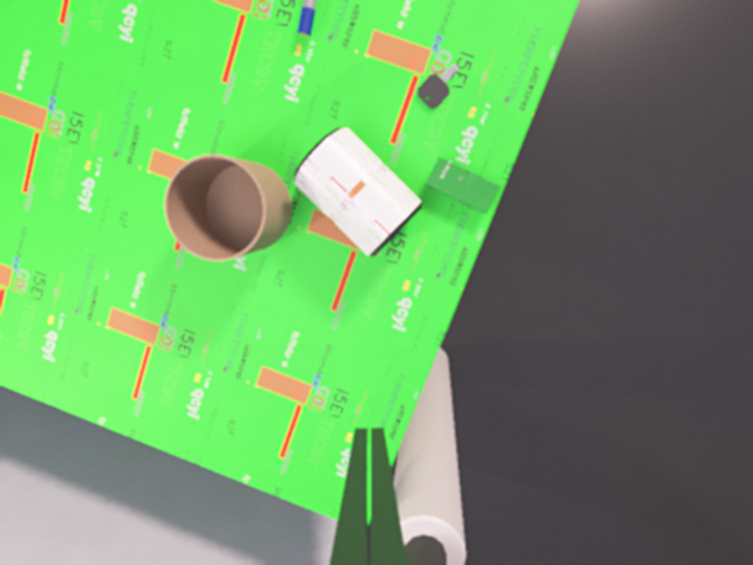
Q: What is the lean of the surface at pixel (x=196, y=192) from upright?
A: About 0°
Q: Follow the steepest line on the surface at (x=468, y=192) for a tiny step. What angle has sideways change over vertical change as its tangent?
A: About 90°
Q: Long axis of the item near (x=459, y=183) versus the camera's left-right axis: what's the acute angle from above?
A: About 26°
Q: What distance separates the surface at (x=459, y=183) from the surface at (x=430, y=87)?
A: About 10.0 centimeters
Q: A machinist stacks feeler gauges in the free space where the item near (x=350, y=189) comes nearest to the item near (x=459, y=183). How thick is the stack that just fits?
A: About 1.8 centimeters
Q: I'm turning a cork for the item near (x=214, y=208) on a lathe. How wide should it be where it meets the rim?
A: About 9.2 centimeters
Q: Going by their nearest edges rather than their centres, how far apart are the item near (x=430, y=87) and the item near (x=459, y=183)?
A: About 4.7 centimeters
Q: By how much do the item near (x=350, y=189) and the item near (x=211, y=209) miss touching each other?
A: About 1.9 centimeters
